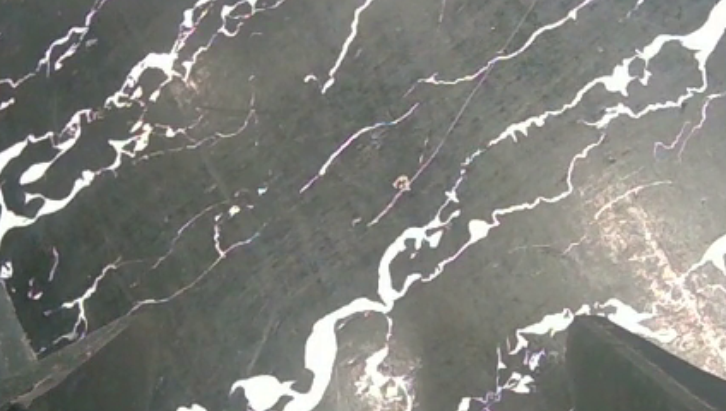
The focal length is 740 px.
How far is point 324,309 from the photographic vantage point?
26.6 cm

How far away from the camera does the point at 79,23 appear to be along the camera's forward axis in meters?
0.324

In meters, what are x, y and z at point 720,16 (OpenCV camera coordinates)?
(0.119, -0.063, 0.247)

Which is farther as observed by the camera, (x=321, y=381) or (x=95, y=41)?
(x=95, y=41)

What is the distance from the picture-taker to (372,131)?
0.901 ft

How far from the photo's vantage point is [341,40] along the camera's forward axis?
0.937 ft

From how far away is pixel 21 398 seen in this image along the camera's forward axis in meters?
0.096

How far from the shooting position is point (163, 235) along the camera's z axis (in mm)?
291

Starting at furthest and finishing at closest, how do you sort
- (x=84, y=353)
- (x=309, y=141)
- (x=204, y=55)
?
1. (x=204, y=55)
2. (x=309, y=141)
3. (x=84, y=353)

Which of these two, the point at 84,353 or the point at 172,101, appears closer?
the point at 84,353

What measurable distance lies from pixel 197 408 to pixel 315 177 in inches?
3.79

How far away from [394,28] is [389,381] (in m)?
0.129

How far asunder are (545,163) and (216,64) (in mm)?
136

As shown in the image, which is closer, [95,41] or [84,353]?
[84,353]

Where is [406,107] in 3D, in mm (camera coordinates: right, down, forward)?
(16, -36, 272)

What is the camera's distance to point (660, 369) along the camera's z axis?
4.18 inches

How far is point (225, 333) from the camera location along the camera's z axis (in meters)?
0.275

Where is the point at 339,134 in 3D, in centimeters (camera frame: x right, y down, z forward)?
(-0.9, -2.6, 27.8)

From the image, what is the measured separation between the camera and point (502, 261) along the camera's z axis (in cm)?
25.2

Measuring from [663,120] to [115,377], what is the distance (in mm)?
194

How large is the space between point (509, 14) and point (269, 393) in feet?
0.528

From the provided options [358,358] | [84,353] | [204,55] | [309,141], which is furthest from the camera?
[204,55]

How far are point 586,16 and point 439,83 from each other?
0.183ft
